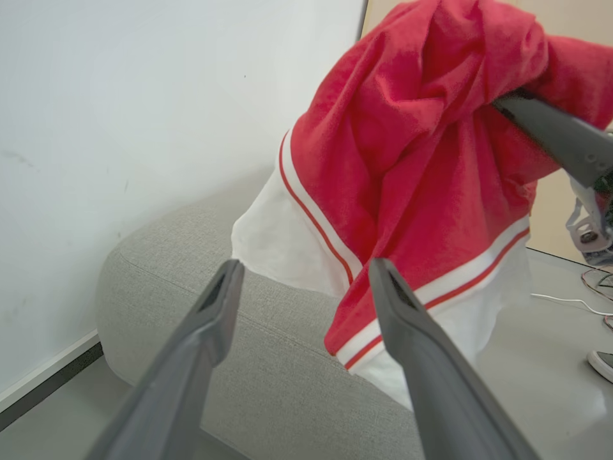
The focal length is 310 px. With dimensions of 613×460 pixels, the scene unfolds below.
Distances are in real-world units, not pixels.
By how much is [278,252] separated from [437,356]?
0.148 metres

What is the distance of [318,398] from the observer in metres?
0.338

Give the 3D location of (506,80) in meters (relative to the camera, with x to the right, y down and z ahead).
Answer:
(0.093, -0.069, 0.146)

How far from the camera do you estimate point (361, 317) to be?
0.188 meters

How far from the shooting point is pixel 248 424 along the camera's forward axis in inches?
15.15

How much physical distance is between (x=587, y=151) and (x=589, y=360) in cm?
102.6

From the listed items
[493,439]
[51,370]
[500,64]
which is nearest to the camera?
[493,439]

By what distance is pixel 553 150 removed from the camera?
157 millimetres

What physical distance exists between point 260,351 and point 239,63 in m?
0.686

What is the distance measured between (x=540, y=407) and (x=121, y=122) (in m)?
1.070

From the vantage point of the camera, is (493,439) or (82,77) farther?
(82,77)

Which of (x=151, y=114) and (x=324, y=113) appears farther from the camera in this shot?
(x=151, y=114)

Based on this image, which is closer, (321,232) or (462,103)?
(462,103)

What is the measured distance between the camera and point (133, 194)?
1.975ft

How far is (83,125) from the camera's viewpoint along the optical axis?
47.6 cm

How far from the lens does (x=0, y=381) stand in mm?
457

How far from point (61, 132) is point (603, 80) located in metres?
0.590

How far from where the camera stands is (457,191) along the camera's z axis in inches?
6.58

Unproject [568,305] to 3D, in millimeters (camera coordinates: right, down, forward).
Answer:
(940, 271, 1095)

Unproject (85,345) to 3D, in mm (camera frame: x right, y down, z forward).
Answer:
(-438, 228, 586)

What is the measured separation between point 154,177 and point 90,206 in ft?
0.472

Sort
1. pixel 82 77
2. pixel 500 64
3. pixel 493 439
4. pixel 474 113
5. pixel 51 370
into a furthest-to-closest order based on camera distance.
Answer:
pixel 51 370 > pixel 82 77 > pixel 474 113 > pixel 500 64 > pixel 493 439

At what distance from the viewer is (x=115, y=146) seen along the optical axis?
0.535 m
